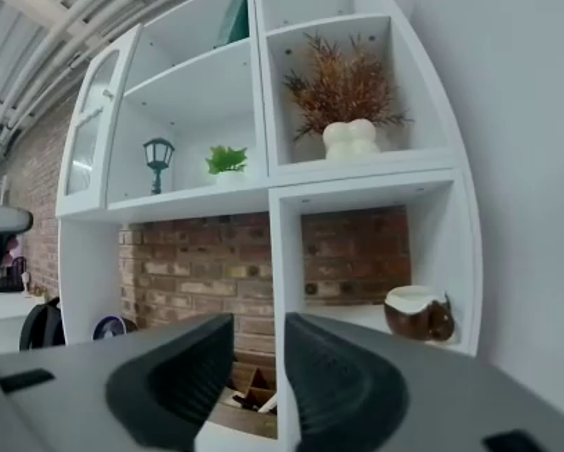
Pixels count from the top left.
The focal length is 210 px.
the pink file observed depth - not in the image
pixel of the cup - (419, 312)
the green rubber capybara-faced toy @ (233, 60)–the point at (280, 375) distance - no green rubber capybara-faced toy in this image
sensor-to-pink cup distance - pink cup not found
